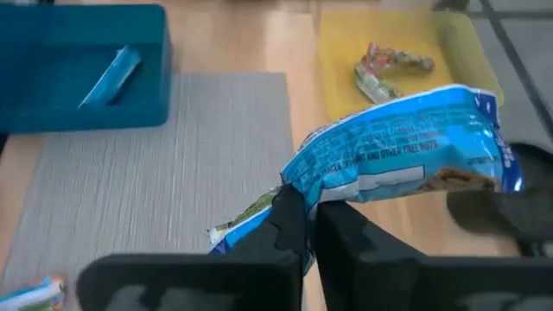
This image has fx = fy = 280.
(1) Given the spot at pixel (x=103, y=131) and the blue granola bar at (x=406, y=155), return the one closer to the camera.
Solution: The blue granola bar at (x=406, y=155)
(2) Not the pixel distance, the real one: how far is the blue granola bar at (x=406, y=155) from the wrapper at (x=301, y=183)?
Solution: 35 mm
(3) Work out how far the spot at pixel (x=111, y=20) is from the camera's viewpoint.
Solution: 429 mm
(4) Less than 200 mm from the camera: is that where the spot at pixel (x=94, y=214) is?
Solution: Nope
(5) From where the camera sits, does the spot at pixel (x=100, y=170) lie nearer than the wrapper at (x=301, y=183)?
Solution: Nope
(6) Can you tell how far the spot at pixel (x=225, y=83) is from the camera?
Solution: 452 mm
(7) What's the spatial distance between the spot at pixel (x=103, y=131) and the spot at pixel (x=334, y=46)?
Solution: 408 mm
